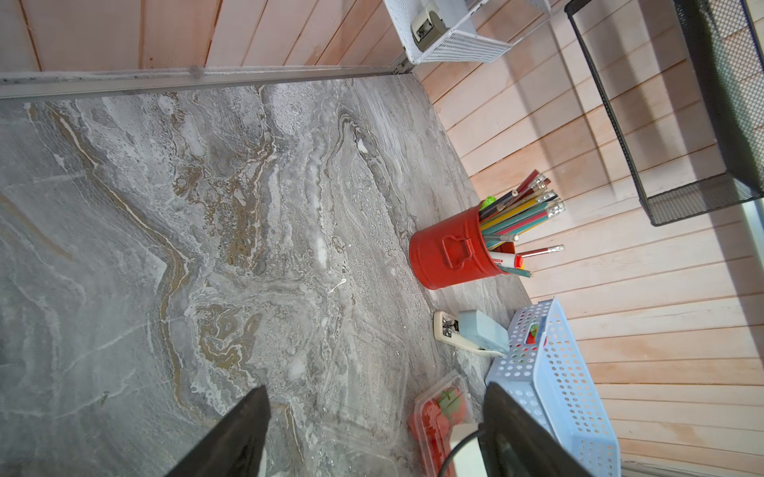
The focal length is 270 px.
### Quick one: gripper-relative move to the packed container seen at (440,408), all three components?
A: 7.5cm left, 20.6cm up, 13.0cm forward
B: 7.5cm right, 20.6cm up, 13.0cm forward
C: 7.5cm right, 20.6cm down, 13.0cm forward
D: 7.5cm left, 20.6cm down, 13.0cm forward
C: 7.5cm right, 20.6cm down, 13.0cm forward

